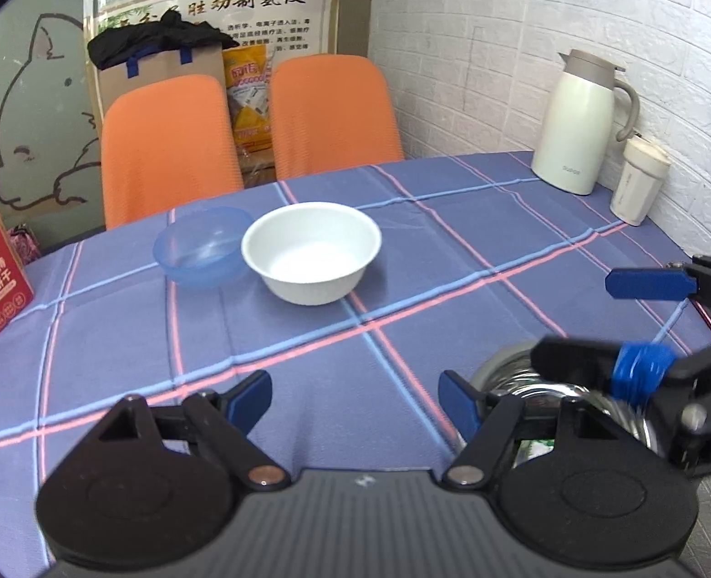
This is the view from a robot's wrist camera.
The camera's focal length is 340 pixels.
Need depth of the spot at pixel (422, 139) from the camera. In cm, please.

The depth is 104.7cm.

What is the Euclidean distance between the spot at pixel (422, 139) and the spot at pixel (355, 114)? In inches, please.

I'd say 11.4in.

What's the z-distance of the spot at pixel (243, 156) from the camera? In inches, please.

Around 40.2in.

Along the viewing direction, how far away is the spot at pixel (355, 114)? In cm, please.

86.4cm or so.

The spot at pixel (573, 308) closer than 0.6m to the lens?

Yes

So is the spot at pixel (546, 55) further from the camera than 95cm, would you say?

No

